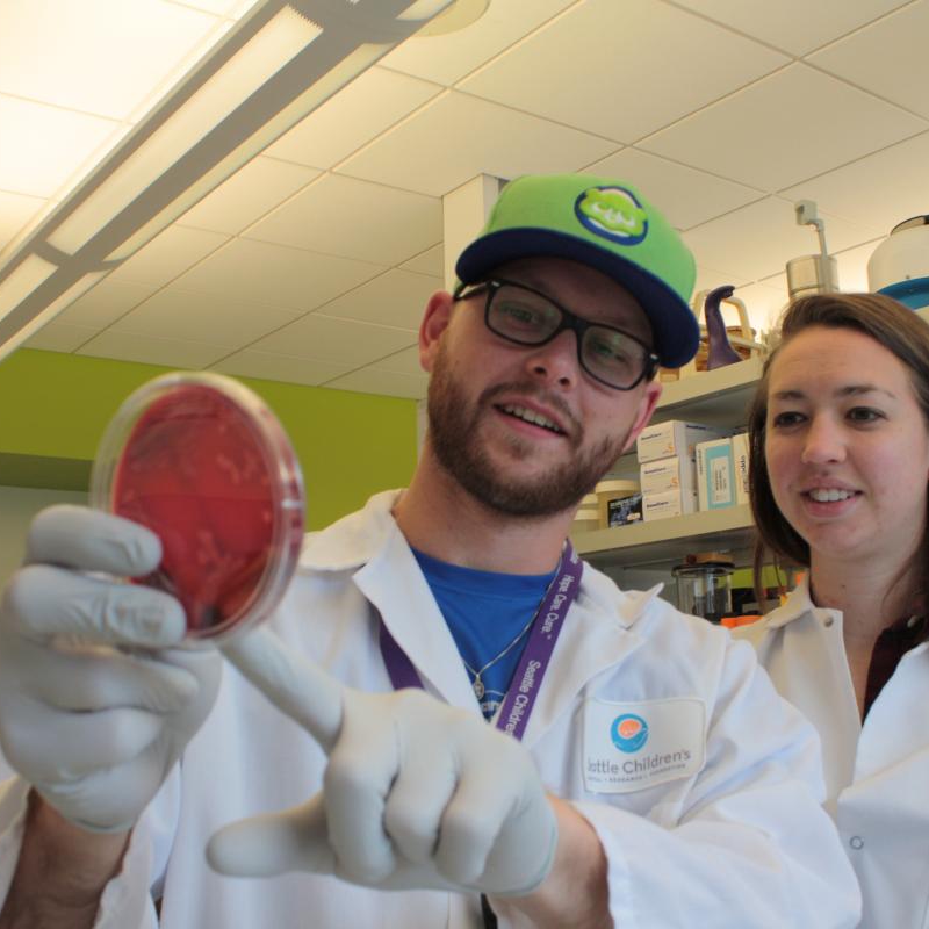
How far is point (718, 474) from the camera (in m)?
3.098
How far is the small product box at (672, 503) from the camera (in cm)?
318.9
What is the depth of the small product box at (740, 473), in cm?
303.3
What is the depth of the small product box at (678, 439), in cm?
324.4
